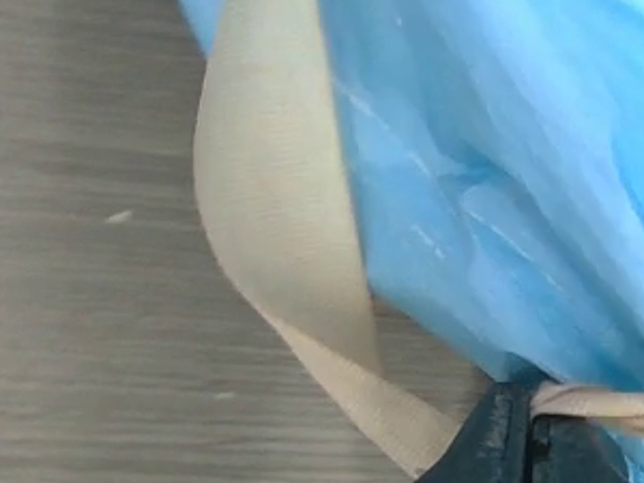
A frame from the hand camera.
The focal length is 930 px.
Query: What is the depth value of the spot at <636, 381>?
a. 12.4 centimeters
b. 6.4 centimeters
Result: a
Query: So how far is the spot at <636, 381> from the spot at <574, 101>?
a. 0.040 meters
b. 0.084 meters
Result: a
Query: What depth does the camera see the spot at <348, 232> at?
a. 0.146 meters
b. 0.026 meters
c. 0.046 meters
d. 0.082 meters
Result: a
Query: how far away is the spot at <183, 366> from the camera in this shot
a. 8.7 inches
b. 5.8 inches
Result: a
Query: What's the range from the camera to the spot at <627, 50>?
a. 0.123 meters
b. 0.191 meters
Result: a
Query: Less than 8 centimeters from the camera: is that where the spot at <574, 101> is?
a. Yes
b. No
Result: b
